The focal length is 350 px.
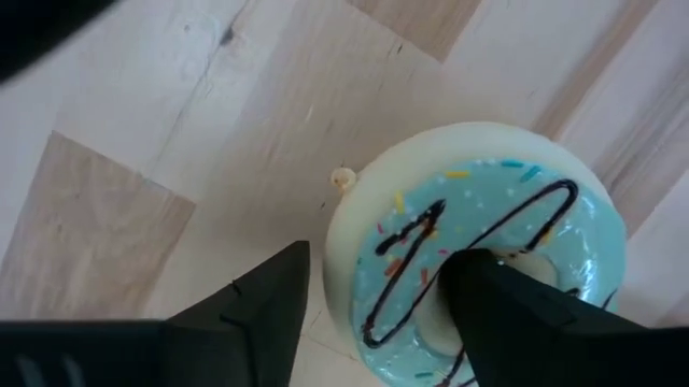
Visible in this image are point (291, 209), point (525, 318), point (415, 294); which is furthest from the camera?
point (291, 209)

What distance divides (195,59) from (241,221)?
4.9 centimetres

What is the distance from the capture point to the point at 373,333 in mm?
92

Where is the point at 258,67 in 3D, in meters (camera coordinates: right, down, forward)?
(-0.025, -0.037, 0.098)

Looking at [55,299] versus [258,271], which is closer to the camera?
[258,271]

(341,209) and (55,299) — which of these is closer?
(341,209)

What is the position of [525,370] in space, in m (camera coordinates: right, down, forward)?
(0.033, 0.032, 0.065)

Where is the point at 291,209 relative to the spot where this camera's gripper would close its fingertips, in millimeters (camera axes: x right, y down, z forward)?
(-28, -15, 1)

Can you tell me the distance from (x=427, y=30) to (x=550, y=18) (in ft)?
0.114

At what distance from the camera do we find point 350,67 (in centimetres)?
9.9

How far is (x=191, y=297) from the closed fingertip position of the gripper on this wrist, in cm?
6.5

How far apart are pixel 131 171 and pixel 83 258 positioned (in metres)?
0.036

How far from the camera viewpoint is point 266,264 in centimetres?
8.6

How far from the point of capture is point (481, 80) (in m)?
0.101

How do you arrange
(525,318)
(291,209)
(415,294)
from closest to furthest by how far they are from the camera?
1. (525,318)
2. (415,294)
3. (291,209)

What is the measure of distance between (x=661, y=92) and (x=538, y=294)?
82 millimetres

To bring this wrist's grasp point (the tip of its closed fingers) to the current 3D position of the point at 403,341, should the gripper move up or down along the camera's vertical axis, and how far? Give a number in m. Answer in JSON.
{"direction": "down", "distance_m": 0.020}

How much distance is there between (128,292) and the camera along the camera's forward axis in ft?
0.384

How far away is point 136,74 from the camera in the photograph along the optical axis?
0.321 feet

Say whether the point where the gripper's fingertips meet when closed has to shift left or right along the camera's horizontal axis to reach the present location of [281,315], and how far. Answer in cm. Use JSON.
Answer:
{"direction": "left", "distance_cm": 2.4}

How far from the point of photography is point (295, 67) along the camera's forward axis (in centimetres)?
9.9

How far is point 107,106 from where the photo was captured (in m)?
0.100

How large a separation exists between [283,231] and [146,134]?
0.050 meters

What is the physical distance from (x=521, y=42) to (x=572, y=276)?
0.066 metres

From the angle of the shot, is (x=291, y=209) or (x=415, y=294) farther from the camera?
(x=291, y=209)

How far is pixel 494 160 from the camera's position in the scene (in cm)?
8.1

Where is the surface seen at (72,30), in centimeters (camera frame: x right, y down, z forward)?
(-7.5, -4.6, 9.4)
